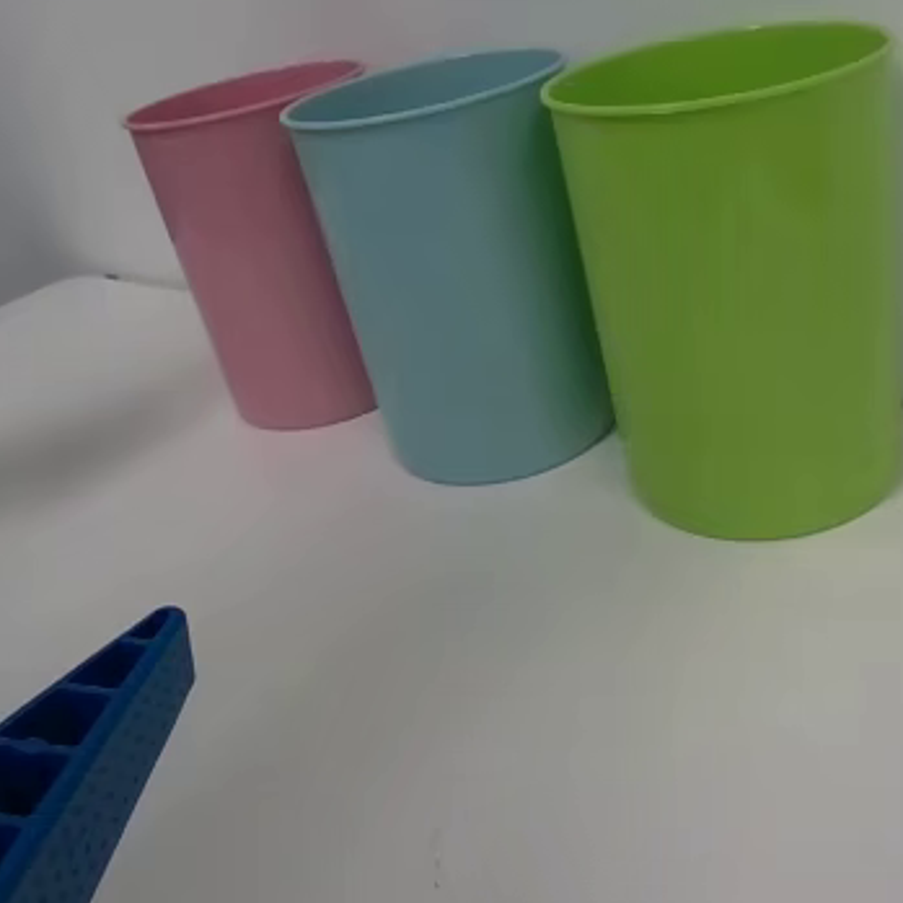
In reality, the green bin seen at (746, 278) is 5 inches wide.
The blue bin seen at (459, 267) is at a depth of 21 inches.
Weighing the green bin seen at (746, 278) against the pink bin seen at (262, 241) for camera distance, the nearer is the green bin.
From one end to the other, the green bin seen at (746, 278) is roughly 10 inches.
